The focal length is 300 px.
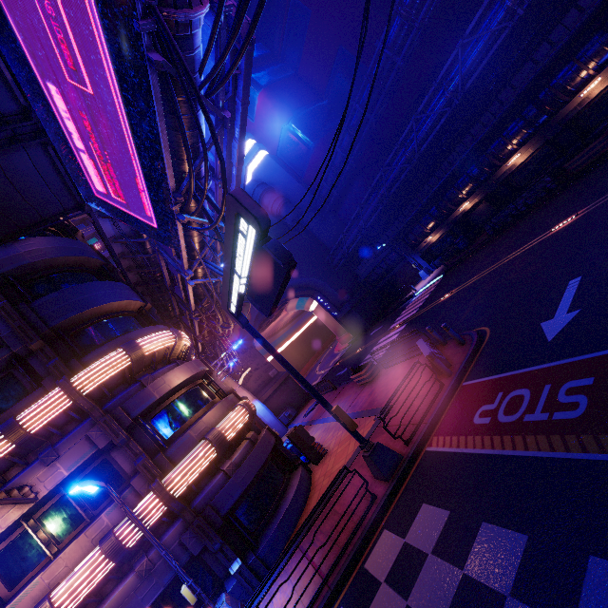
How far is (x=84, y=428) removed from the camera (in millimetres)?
10500

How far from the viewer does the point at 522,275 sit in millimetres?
12969

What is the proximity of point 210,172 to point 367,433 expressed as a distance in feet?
39.1

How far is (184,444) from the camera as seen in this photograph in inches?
440

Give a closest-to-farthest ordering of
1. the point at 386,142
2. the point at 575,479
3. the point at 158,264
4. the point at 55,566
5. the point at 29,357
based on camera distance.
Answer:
the point at 575,479
the point at 55,566
the point at 29,357
the point at 158,264
the point at 386,142

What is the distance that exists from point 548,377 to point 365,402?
10.2m

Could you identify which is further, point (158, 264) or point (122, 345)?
point (158, 264)

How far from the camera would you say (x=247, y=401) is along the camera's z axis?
14.2m

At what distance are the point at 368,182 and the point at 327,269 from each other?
12147mm

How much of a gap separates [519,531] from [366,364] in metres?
14.7

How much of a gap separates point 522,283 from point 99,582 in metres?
17.7

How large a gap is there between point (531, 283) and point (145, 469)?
15.6 m

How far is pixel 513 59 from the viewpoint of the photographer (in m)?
19.9

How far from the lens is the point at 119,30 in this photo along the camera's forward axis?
5.88 metres

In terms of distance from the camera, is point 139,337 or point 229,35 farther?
point 139,337

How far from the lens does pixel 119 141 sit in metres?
8.47

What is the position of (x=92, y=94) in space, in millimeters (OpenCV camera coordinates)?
(-5199, -5152, 7477)

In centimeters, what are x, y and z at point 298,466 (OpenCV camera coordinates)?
(-25, 767, 1431)

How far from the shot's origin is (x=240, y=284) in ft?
25.3

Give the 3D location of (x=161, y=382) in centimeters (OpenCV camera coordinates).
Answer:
(-567, 311, 1205)

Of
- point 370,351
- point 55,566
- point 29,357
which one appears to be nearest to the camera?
point 55,566

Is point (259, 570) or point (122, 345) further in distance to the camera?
point (122, 345)

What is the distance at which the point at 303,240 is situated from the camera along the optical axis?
43.1 metres
